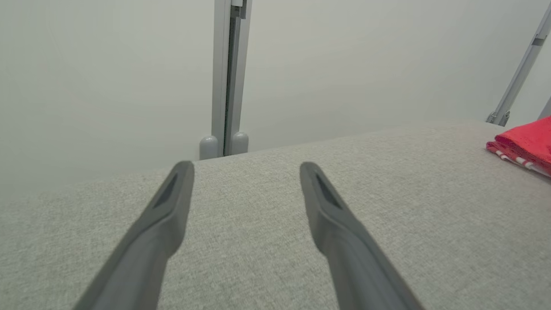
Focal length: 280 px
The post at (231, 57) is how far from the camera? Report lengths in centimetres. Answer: 53.9 centimetres
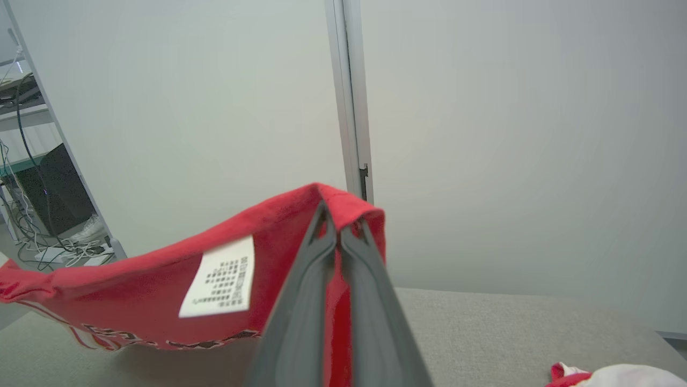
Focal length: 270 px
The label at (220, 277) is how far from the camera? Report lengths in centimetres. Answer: 10.1 centimetres
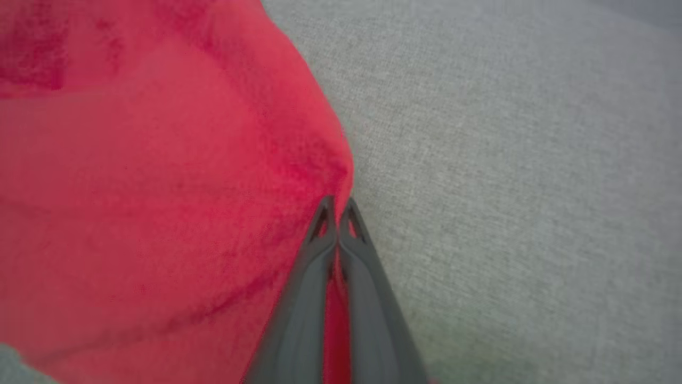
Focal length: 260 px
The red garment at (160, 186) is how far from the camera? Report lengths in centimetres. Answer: 11.5 centimetres
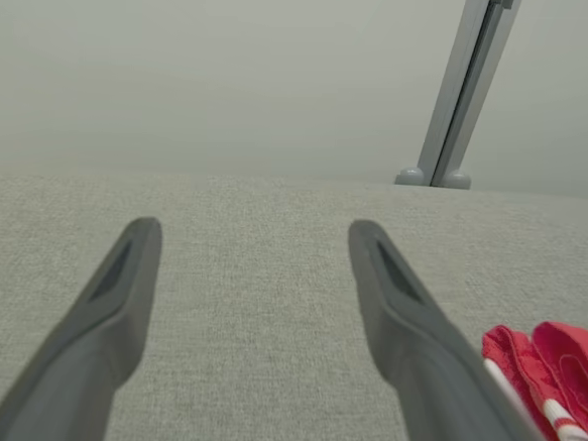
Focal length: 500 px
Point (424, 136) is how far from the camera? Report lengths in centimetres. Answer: 70.1 centimetres
